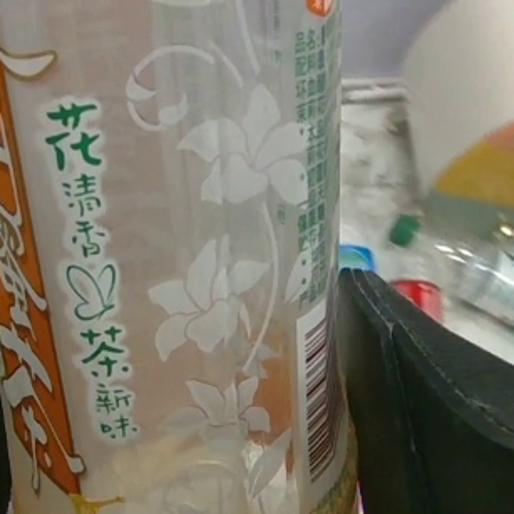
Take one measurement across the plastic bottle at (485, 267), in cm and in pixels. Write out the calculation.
Real size: about 6.4 cm
Opposite edges: (466, 302), (498, 246)
Apparent size = sqrt((498 - 466)^2 + (302 - 246)^2) = 64 px
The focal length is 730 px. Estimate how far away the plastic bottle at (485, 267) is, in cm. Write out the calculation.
Distance from the camera = focal length * real size / apparent size = 730 * 6.4 / 64 = 73.0 cm
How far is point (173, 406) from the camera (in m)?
0.09
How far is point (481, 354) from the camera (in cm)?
9.9
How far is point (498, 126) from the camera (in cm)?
61.6
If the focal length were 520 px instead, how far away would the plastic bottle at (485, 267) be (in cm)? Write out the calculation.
Distance from the camera = focal length * real size / apparent size = 520 * 6.4 / 64 = 52.0 cm
